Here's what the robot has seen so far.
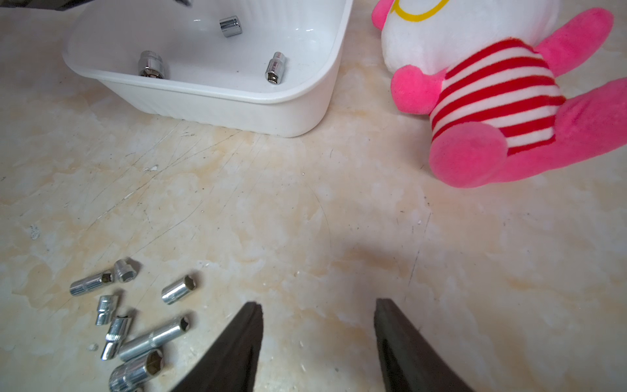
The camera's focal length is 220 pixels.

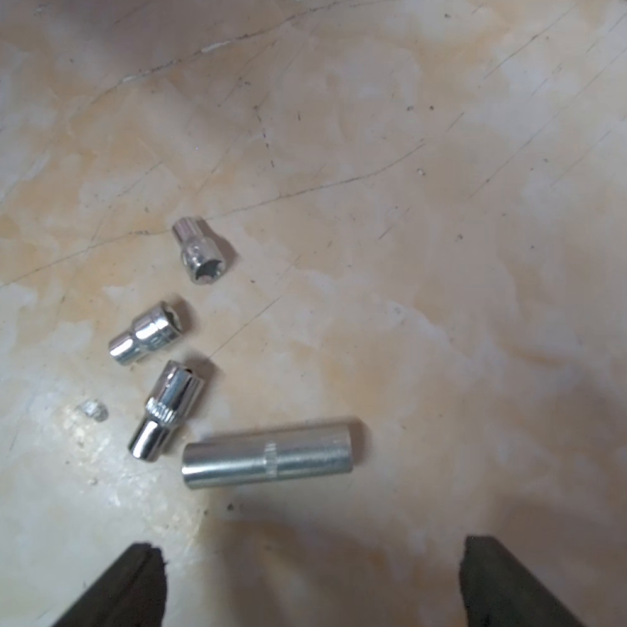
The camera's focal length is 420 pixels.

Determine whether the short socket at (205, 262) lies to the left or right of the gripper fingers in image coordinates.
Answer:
Left
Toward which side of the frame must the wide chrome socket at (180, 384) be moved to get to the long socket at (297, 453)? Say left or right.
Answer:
Right
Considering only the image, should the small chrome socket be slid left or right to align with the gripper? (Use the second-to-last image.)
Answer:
Right
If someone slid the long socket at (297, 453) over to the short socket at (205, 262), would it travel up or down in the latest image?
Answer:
Up
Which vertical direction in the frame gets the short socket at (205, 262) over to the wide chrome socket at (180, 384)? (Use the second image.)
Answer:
Down
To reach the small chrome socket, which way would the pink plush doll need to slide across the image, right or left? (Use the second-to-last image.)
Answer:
Left
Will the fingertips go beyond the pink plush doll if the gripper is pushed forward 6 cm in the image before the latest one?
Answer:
Nope
